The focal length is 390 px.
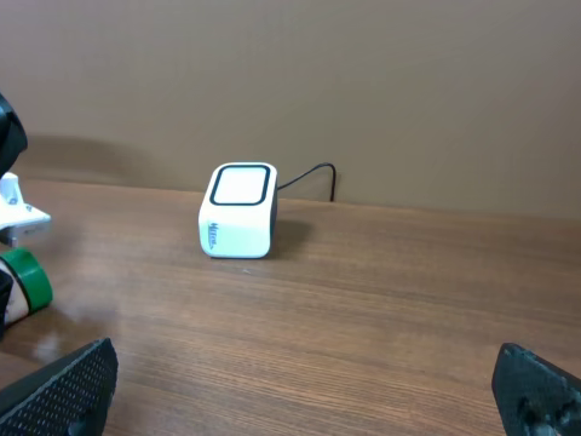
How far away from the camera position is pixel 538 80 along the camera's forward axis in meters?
0.495

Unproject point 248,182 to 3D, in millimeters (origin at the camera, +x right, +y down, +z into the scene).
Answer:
(-54, -47, 519)

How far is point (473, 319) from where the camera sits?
37.6 cm

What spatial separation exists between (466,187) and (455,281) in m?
0.205

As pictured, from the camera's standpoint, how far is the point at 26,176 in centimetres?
82.6

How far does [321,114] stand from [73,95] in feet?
1.479

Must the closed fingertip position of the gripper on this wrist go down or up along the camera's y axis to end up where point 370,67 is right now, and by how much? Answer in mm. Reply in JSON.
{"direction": "up", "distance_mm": 246}

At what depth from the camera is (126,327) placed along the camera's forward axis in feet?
1.277

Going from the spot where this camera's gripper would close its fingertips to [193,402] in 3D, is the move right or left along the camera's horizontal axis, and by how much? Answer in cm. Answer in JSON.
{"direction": "left", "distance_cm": 7.9}

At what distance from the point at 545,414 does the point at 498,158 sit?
1.807 feet

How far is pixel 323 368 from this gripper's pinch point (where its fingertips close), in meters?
0.255

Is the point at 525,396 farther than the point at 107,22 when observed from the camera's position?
No

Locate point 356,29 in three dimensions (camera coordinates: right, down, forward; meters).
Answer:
(0.090, -0.257, 0.530)

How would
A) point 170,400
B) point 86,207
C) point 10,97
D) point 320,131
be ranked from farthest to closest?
1. point 10,97
2. point 86,207
3. point 320,131
4. point 170,400

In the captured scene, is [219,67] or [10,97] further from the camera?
[10,97]

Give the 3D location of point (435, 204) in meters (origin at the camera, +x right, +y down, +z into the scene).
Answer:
(0.227, -0.022, 0.606)

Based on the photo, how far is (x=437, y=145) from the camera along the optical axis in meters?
0.567

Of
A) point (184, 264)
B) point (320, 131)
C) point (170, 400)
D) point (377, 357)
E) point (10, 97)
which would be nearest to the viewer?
point (170, 400)

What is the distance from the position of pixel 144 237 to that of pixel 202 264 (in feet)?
0.399

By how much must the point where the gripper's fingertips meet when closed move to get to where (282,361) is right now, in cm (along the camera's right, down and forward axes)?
(-1.0, 9.0, 24.5)

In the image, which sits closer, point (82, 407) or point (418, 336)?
point (82, 407)

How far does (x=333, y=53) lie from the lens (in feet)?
1.809

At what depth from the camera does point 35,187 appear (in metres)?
0.772

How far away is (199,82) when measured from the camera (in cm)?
62.8

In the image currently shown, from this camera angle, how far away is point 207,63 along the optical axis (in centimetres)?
61.0

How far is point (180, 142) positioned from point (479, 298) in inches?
20.69

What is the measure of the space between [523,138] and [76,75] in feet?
2.369
